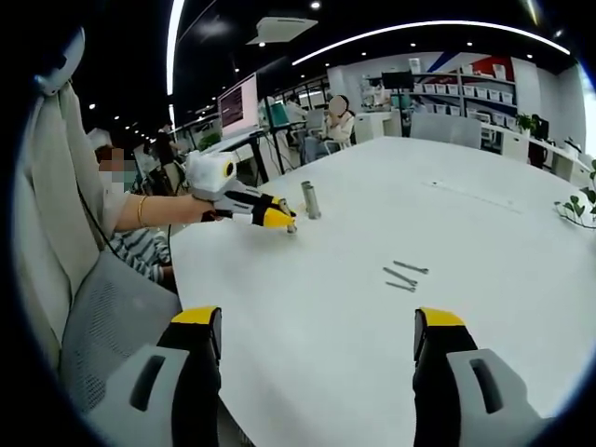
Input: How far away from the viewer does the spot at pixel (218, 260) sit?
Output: around 34.5 cm
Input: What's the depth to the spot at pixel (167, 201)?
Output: around 28.3 cm
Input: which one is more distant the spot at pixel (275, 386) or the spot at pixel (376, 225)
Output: the spot at pixel (376, 225)
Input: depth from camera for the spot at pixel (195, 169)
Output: around 25.0 cm
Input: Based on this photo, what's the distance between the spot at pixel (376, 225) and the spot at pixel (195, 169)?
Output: around 31.3 cm
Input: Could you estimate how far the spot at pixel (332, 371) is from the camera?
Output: around 15.3 cm
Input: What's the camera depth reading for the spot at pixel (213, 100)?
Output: around 417.2 cm
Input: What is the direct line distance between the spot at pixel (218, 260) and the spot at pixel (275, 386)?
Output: around 26.2 cm
